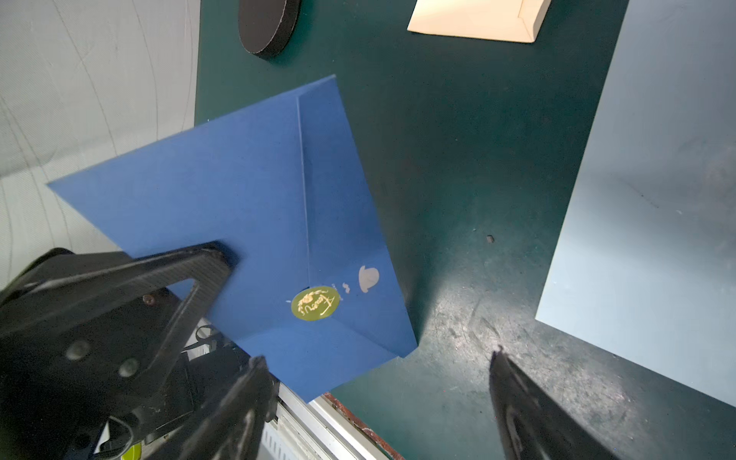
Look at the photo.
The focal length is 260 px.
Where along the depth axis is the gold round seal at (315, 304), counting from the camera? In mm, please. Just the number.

177

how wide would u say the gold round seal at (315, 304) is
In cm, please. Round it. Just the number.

3

